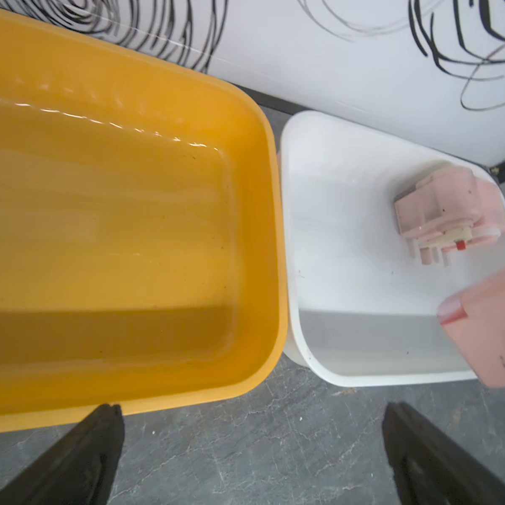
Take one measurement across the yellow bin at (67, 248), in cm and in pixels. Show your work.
Actual size ≈ 25.0 cm
Opposite edges: (68, 32), (68, 422)
Size in the image = 422 - 32 = 390 px
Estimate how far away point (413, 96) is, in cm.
42.0
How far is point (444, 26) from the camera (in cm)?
33.7
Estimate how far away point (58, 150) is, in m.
0.25
